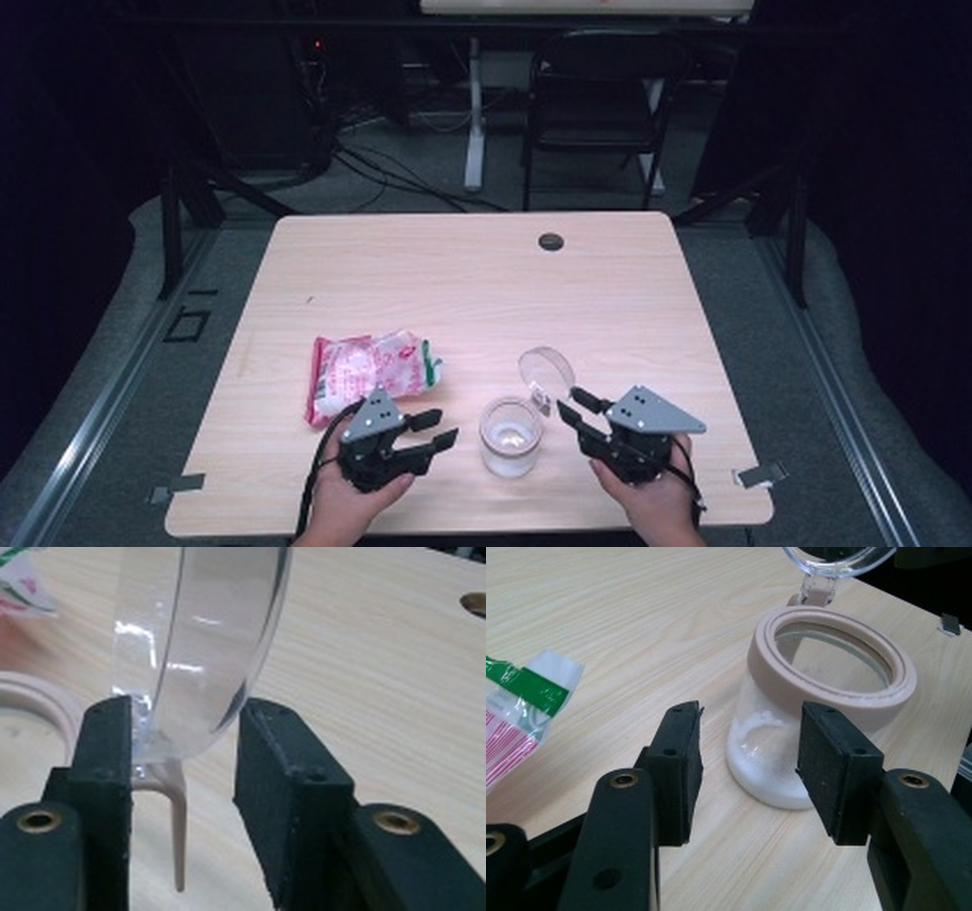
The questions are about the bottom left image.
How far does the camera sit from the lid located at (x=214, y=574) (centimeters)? about 9.4 centimeters
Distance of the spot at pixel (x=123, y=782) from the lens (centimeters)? about 7.3 centimeters
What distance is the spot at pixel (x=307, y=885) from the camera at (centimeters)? about 8.3 centimeters
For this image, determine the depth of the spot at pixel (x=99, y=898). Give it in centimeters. about 7.6 centimeters
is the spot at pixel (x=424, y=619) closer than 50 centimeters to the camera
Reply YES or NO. YES
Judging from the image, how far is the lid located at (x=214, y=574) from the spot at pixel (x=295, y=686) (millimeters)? about 247 millimeters
